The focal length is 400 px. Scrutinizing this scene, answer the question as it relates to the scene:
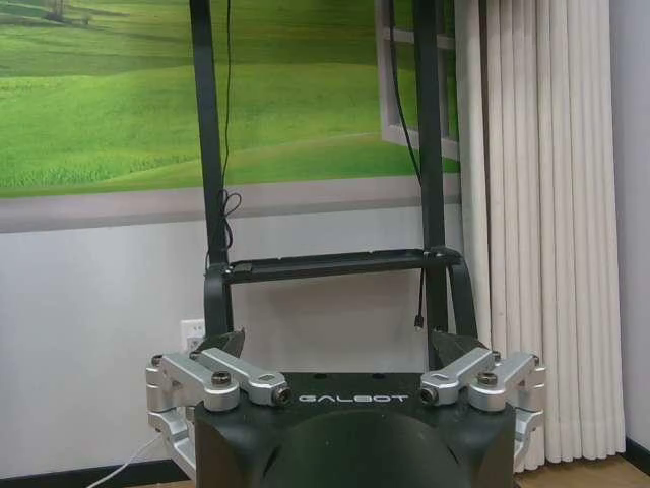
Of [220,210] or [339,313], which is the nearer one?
[220,210]

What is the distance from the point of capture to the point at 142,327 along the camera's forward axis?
1016mm

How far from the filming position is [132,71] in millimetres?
964

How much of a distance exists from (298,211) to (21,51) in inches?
29.87

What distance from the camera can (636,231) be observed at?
95.2cm

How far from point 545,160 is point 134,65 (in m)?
1.027

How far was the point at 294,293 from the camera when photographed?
104.9cm

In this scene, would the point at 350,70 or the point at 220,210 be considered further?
the point at 350,70

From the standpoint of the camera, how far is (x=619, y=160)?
0.979m

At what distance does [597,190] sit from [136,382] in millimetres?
1259

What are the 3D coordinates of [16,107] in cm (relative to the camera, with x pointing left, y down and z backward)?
(72.9, -33.7, -94.2)

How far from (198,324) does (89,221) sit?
37.4 cm

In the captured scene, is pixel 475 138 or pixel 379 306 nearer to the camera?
pixel 475 138

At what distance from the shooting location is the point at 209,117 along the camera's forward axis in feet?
2.819

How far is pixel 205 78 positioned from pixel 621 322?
3.853 feet

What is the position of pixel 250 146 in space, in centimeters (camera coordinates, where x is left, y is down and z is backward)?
(17.8, -25.6, -100.6)

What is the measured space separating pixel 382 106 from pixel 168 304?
0.758 meters

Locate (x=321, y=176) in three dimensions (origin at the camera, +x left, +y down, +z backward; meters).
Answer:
(-0.003, -0.185, -1.031)

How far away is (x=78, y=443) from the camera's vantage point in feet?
3.360

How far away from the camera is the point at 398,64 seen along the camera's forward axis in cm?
103.0

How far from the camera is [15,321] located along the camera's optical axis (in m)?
0.982
